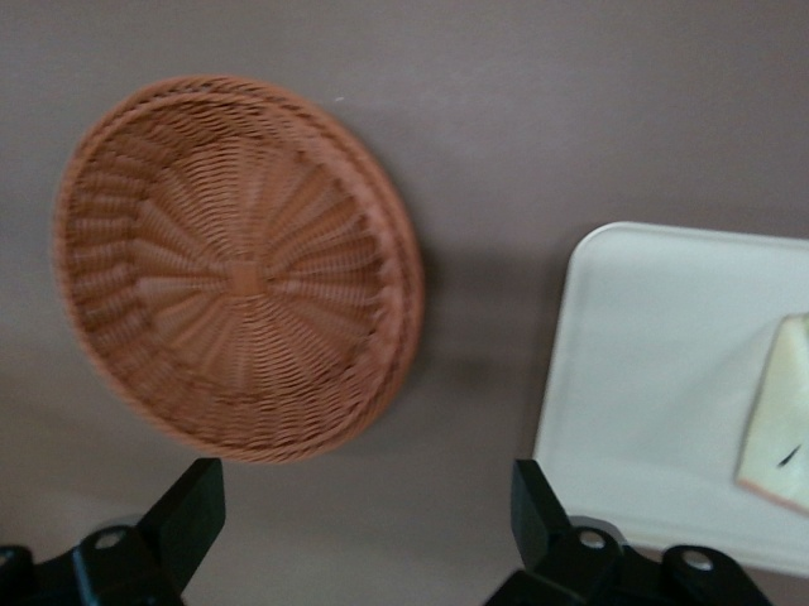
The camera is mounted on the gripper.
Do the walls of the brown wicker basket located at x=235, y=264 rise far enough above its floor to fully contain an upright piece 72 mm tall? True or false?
false
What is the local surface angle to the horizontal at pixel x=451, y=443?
0°
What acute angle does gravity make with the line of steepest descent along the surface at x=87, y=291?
31°
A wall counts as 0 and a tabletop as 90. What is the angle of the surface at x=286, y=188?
89°
